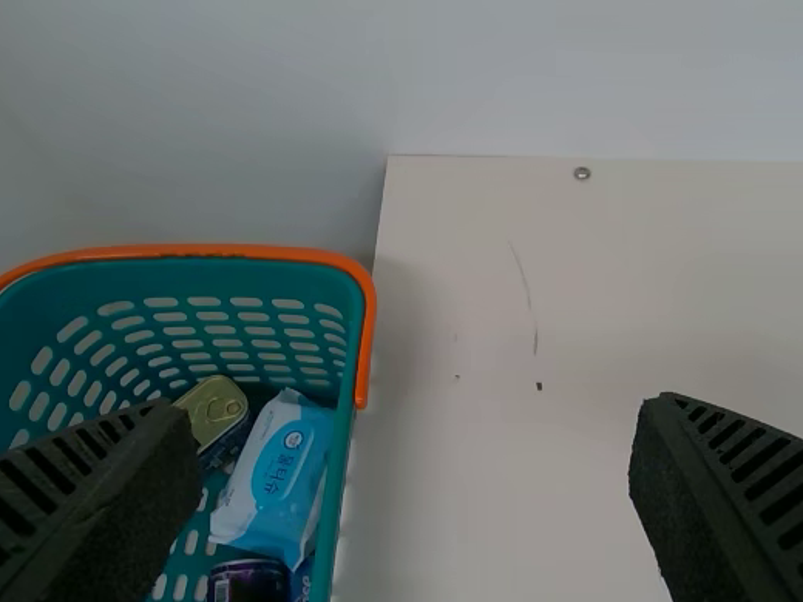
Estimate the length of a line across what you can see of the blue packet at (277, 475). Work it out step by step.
Actual size ≈ 13.7 cm
Edge pixels: (253, 548), (305, 396)
Size in the image = √((305 − 253)² + (548 − 396)²) = 161 px
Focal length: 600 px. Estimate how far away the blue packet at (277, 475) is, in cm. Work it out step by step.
Depth = focal length × actual size ÷ size in the image = 600 × 13.7 ÷ 161 = 51.1 cm
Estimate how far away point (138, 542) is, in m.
0.092
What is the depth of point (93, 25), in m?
0.440
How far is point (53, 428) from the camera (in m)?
0.440
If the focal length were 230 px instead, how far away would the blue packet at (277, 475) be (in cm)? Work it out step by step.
Depth = focal length × actual size ÷ size in the image = 230 × 13.7 ÷ 161 = 19.6 cm
